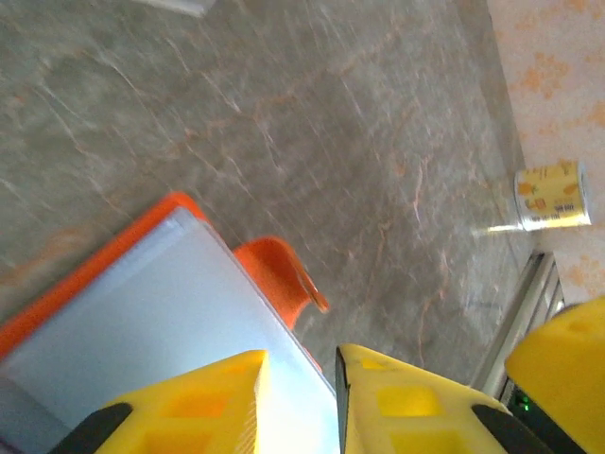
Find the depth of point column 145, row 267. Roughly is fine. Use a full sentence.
The depth of point column 145, row 267 is 0.11 m.
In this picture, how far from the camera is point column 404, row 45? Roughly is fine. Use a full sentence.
Seen from the camera, point column 404, row 45 lies at a depth of 0.27 m.
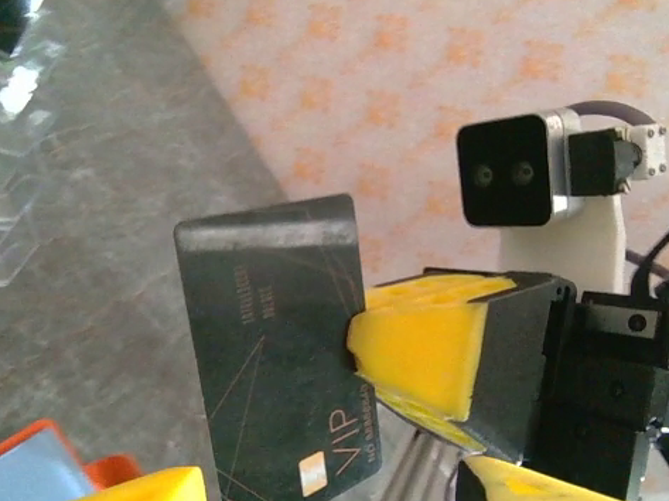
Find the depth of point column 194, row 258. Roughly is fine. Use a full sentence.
The depth of point column 194, row 258 is 0.13 m.
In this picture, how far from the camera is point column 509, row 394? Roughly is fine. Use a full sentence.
Seen from the camera, point column 509, row 394 lies at a depth of 0.16 m.
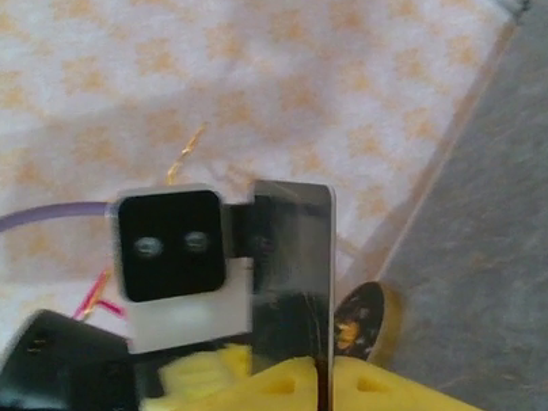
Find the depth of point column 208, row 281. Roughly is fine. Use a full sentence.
The depth of point column 208, row 281 is 0.21 m.
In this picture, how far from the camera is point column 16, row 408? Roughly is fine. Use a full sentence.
Seen from the camera, point column 16, row 408 lies at a depth of 0.25 m.
